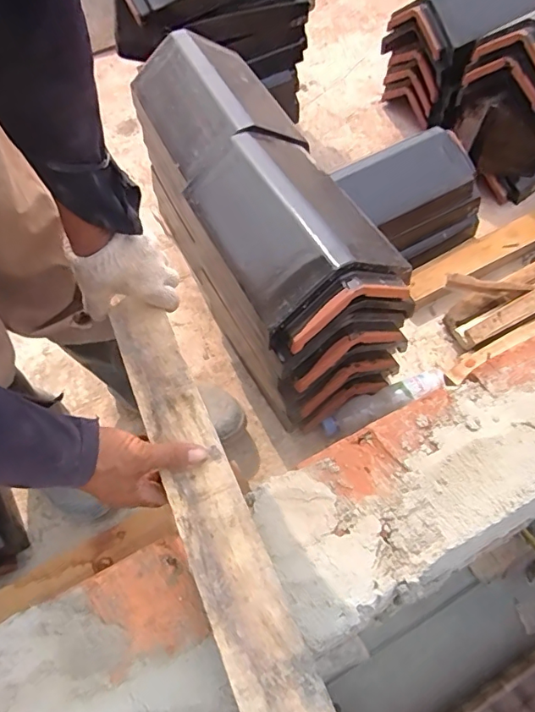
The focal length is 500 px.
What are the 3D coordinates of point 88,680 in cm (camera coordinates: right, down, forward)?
(-15.1, 27.3, 42.1)

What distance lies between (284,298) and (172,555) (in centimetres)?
32.5

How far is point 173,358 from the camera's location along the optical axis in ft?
1.841

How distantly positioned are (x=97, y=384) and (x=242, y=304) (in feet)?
1.393

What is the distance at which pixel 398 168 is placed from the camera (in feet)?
3.337

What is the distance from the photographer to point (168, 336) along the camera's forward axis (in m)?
0.581

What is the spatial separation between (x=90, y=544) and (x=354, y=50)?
4.958 feet

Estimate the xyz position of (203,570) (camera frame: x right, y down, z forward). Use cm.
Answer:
(-5.4, 18.3, 42.6)

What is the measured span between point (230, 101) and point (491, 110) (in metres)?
0.612

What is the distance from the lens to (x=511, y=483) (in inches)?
19.95

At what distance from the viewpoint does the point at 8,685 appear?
425mm

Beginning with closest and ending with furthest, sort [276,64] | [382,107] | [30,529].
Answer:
1. [30,529]
2. [276,64]
3. [382,107]

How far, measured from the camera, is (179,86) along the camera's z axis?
862 mm

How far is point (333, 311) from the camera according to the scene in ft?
2.025

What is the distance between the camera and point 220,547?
1.430 ft

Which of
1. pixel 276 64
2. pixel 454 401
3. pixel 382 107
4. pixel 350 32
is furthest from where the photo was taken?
pixel 350 32

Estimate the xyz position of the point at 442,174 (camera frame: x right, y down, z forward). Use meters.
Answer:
(0.352, -0.366, 1.008)

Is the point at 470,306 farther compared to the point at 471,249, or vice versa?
the point at 471,249

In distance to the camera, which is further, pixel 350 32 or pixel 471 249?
pixel 350 32

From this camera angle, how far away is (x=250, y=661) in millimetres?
385

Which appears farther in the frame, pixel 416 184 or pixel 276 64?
pixel 276 64

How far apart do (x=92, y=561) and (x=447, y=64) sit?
1.231 meters

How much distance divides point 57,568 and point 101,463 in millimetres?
423
